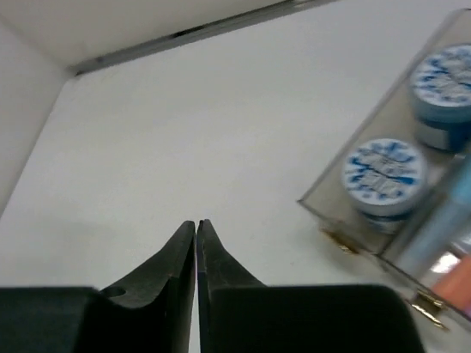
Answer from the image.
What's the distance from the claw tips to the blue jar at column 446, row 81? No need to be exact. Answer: Around 25 centimetres.
